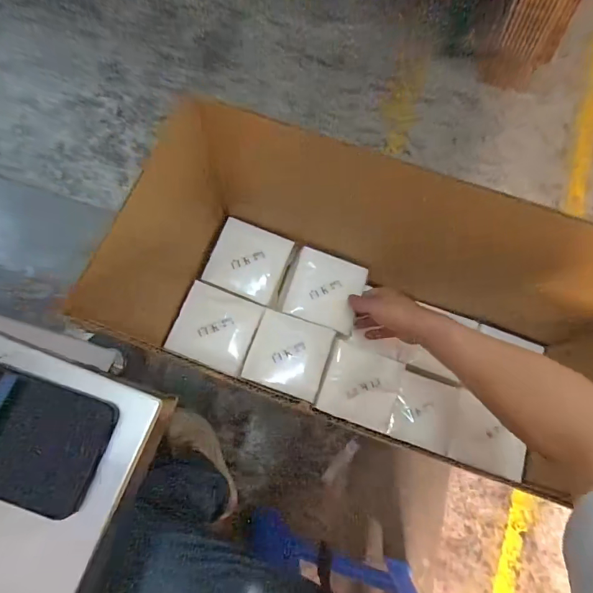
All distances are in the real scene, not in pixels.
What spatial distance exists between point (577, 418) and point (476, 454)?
14.04 inches

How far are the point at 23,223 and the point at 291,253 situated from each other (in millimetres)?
1043

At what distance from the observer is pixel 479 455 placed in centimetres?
61.6

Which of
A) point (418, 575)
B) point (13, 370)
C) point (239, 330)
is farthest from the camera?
point (418, 575)

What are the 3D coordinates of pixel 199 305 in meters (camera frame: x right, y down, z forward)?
(-0.149, 0.014, 0.597)

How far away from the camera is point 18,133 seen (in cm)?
86.4

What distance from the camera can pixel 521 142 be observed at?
960 millimetres

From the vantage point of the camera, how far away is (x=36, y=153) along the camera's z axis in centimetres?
89.4

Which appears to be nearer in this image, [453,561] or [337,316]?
[337,316]

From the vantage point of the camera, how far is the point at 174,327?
0.59m

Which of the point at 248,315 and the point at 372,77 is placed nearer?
the point at 248,315

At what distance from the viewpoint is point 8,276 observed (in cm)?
120.1

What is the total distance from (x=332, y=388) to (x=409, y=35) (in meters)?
1.09

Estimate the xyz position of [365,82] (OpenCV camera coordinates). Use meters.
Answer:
(0.219, -0.676, 1.225)

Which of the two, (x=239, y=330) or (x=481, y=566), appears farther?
(x=481, y=566)

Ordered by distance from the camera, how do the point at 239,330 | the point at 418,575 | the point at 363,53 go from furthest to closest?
the point at 363,53, the point at 418,575, the point at 239,330

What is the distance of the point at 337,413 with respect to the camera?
570 millimetres

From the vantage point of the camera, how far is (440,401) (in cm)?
64.2

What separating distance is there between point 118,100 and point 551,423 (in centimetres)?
122.1

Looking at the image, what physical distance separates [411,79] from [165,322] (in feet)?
3.50

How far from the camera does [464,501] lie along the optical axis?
970mm

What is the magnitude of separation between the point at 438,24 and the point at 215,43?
66.3 centimetres

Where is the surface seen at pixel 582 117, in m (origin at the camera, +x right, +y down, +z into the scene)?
(0.848, -0.532, 1.151)
